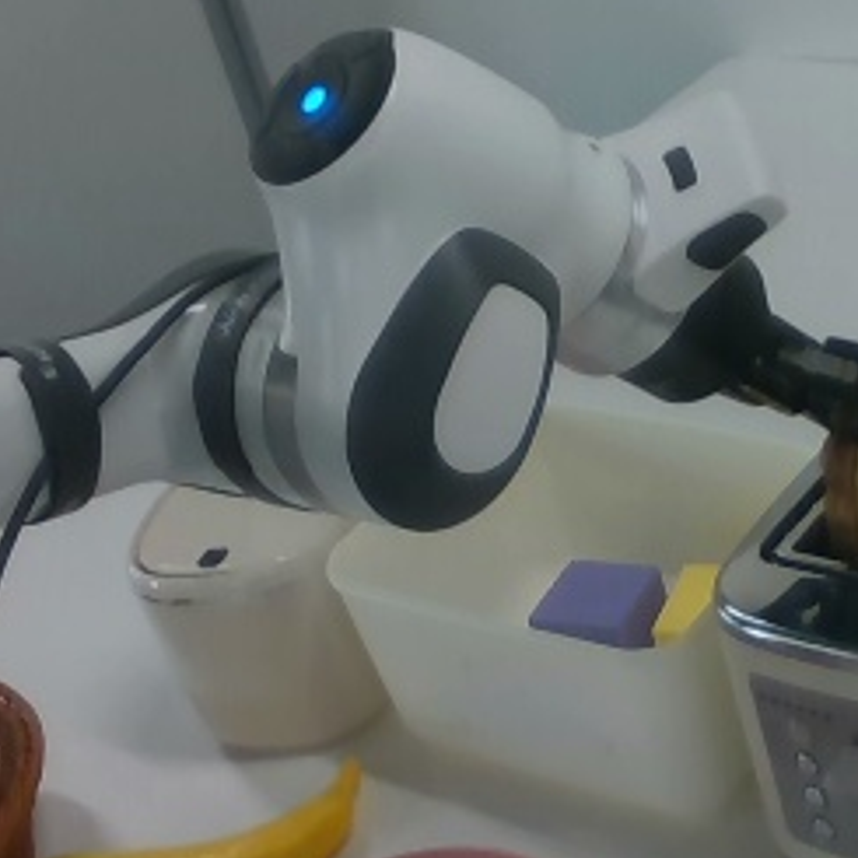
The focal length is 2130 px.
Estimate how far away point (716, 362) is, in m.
0.899
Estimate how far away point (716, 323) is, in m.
0.889
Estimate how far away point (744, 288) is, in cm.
90.1
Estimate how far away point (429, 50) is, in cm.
77.1
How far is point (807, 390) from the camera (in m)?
0.967
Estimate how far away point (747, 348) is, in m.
0.905
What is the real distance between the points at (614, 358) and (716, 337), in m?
0.049
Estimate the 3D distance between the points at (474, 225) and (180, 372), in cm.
13.5
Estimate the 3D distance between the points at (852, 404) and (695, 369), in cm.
7.7
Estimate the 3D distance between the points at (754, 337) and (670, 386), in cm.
4.1
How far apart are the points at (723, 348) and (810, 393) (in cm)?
8.6
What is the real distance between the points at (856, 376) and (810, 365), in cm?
2.0
